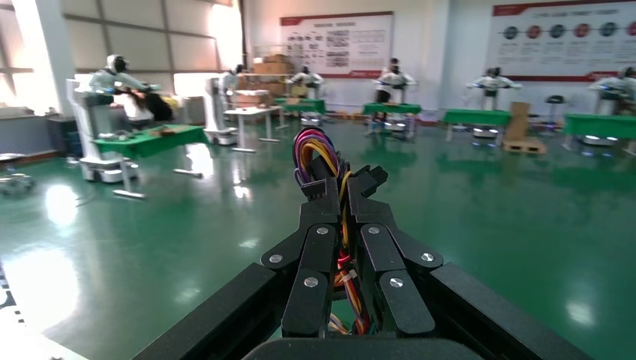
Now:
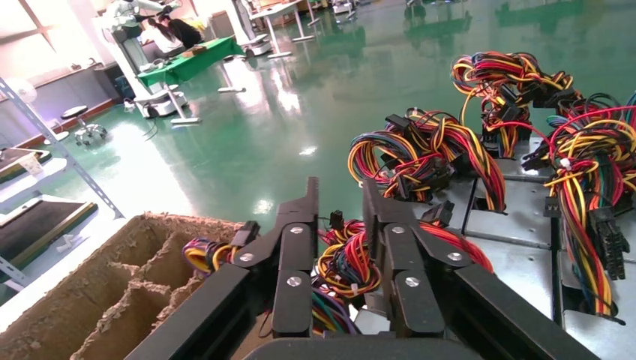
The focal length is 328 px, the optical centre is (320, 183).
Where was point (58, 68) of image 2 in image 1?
[8, 108]
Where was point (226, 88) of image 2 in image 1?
[182, 169]
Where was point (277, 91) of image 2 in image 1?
[233, 182]
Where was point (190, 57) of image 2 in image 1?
[156, 137]
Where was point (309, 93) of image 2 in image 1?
[263, 190]
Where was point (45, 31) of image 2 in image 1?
[12, 73]
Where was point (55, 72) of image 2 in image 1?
[2, 111]
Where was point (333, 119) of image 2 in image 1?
[280, 226]
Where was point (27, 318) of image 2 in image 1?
out of view
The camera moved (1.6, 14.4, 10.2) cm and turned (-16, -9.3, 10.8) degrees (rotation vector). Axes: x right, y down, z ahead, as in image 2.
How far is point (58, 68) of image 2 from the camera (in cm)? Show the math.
Same point in image 1: (8, 108)
Lens distortion: small
Without the rotation = (8, 108) rotated by (16, 9.3, -10.8) degrees = (62, 75)
Parallax in y = 75 - 68 = 7 px, too small to triangulate
Estimated depth ≈ 587.0 cm
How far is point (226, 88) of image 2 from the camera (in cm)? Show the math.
Same point in image 1: (182, 169)
Lens distortion: small
Without the rotation = (182, 169) rotated by (16, 9.3, -10.8) degrees = (228, 99)
Parallax in y = 99 - 88 = 11 px
Pixels from centre = 99 - 183 = -84 px
Depth = (focal length * move down - pixels from centre * move ahead) / parallax = (328 * 14.4 - (-84) * 10.2) / 11 = (4723.2 - (-856.8)) / 11 = 5580 / 11 = 507.3 cm
